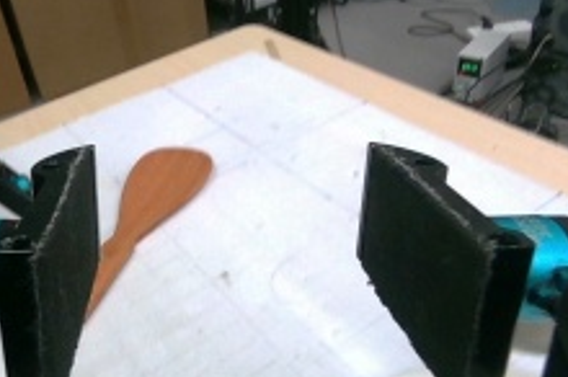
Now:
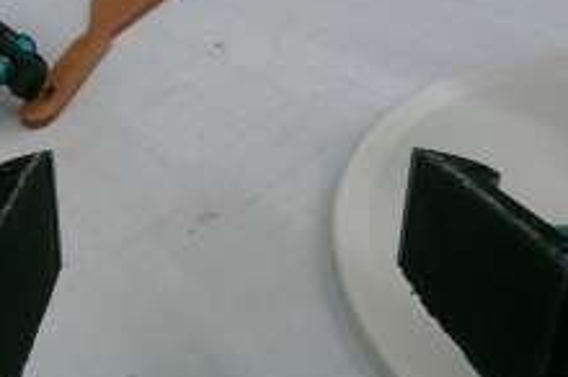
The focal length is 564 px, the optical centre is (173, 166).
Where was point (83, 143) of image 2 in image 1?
[99, 367]
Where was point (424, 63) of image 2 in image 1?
[392, 340]
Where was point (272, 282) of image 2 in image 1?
out of view
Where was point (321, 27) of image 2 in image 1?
[313, 273]
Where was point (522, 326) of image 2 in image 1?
on the gripper
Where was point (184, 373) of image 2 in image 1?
out of view
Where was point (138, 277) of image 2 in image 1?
out of view
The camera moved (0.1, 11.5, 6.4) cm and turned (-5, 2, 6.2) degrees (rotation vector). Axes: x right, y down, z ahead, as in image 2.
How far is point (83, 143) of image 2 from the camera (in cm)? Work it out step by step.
Same point in image 1: (99, 367)
Lens distortion: small
Corrected for the turn = (99, 367) rotated by (5, -2, -6.2) degrees = (100, 322)
Shift in y = 322 - 143 = 179 px
Pixels from centre = 322 - 166 = 156 px
Depth = (focal length * move down - pixels from centre * move ahead) / shift = (564 * 11.5 - 156 * 6.4) / 179 = (6486 - 998.4) / 179 = 5487.6 / 179 = 30.7 cm
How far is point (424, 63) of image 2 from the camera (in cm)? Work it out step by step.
Same point in image 1: (392, 340)
Lens distortion: small
Corrected for the turn = (392, 340) rotated by (5, -2, -6.2) degrees = (380, 263)
Shift in y = 263 - 63 = 200 px
Pixels from centre = 263 - 166 = 97 px
Depth = (focal length * move down - pixels from centre * move ahead) / shift = (564 * 11.5 - 97 * 6.4) / 200 = (6486 - 620.8) / 200 = 5865.2 / 200 = 29.3 cm
